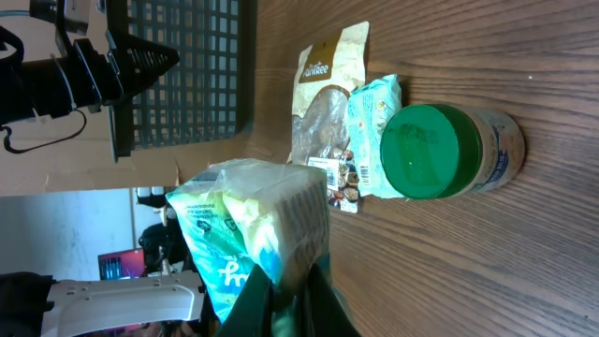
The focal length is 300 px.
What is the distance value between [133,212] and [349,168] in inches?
177.48

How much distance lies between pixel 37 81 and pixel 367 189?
0.369 metres

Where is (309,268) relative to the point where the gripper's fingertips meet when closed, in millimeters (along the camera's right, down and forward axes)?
(4, -6, -8)

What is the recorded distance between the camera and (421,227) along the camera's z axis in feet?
0.999

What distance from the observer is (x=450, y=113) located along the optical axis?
0.626ft

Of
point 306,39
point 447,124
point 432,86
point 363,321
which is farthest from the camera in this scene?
point 306,39

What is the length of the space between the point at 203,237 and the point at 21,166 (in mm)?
948

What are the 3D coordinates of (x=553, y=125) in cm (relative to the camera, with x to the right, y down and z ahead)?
(17.5, -2.8, 20.5)

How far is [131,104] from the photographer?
53.1 centimetres

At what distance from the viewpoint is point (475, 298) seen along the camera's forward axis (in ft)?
0.850

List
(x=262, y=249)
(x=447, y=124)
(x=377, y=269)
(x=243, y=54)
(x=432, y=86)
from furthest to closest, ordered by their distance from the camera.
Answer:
(x=243, y=54) → (x=377, y=269) → (x=432, y=86) → (x=447, y=124) → (x=262, y=249)

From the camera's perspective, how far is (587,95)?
189 mm

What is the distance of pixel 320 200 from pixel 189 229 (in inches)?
1.79

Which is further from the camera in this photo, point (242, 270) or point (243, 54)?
point (243, 54)

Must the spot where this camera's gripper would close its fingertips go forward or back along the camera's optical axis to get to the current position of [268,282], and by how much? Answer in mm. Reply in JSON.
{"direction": "back", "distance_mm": 18}

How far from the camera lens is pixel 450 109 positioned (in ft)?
0.638

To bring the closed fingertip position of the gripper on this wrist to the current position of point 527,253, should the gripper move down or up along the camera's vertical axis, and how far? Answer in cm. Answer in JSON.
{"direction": "down", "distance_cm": 2.9}

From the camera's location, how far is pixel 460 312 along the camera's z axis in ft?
0.892

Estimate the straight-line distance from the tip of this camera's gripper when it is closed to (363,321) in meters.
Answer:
0.349

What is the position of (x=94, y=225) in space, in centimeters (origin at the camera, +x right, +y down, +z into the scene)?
(-267.8, 76.9, 397.7)

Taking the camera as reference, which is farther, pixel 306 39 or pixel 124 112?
pixel 124 112

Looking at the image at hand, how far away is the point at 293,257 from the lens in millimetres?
83

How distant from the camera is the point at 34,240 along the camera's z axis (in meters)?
3.618

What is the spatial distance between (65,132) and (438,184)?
0.928 metres

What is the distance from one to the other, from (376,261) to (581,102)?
0.809ft

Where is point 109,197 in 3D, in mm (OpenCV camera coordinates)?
(-2490, 412, 3999)

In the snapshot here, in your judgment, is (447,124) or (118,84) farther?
(118,84)
